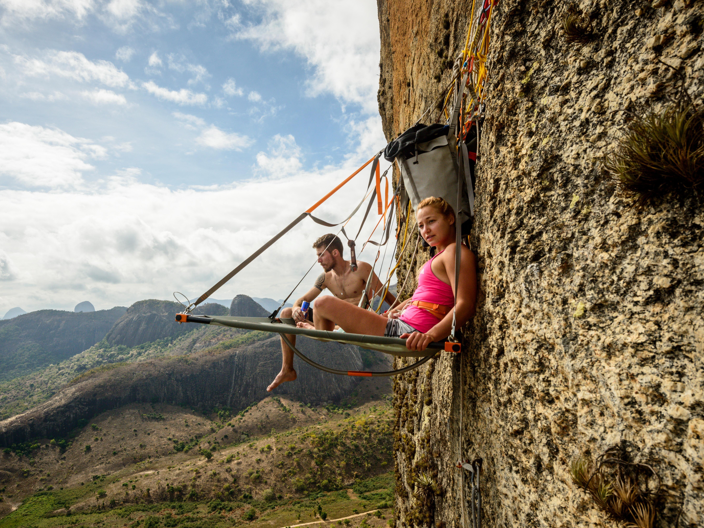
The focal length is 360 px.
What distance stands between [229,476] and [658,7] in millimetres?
57326

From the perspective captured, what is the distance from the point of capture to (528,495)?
89.7 inches

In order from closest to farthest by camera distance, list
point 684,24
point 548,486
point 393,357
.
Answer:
point 684,24 < point 548,486 < point 393,357

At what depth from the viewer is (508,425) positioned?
98.9 inches

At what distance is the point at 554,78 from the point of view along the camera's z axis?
94.0 inches

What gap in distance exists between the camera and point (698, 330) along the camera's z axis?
5.03 feet

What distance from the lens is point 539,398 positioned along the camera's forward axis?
2272mm

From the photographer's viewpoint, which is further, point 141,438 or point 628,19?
point 141,438

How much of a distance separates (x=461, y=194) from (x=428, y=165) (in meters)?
0.45

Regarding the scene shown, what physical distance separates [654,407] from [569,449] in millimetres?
562

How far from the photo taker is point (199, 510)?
43.4m

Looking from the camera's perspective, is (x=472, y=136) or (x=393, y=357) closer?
(x=472, y=136)

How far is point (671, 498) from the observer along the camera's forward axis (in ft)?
4.99

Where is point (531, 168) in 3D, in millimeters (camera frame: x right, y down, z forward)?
(1152, -613, 2455)

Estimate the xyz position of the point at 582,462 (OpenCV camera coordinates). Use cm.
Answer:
(117, 103, 191)

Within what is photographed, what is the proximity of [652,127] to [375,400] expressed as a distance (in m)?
82.4

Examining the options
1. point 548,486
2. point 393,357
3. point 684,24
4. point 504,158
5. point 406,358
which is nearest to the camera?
point 684,24

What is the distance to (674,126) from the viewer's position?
5.05 feet

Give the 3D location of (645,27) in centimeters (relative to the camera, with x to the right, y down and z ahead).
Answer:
(141, -114, 191)

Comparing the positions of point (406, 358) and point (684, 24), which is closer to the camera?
point (684, 24)

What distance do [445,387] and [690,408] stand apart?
2680 mm

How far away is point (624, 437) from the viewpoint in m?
1.75

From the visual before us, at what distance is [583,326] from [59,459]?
86748 mm
